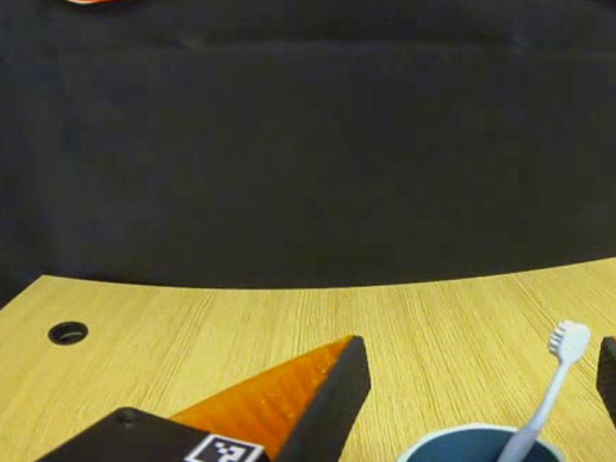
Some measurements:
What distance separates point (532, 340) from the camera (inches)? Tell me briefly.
The depth of point (532, 340) is 16.1 inches.
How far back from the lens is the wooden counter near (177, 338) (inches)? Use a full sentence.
The camera is separated from the wooden counter near (177, 338) by 19.0 inches.
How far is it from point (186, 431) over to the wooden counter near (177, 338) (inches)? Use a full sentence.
Measured in 3D, the distance from point (186, 431) to the wooden counter near (177, 338) is 16.3 inches.
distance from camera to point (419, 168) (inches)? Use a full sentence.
From the viewpoint of this photo, point (419, 168) is 18.5 inches away.
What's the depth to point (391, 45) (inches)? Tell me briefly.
The camera's distance to point (391, 45) comes out to 15.9 inches.
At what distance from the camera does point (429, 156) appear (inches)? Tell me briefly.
The distance between the lens and point (429, 156) is 18.1 inches.
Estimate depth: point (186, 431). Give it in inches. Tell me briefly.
The camera sees point (186, 431) at a depth of 3.8 inches.
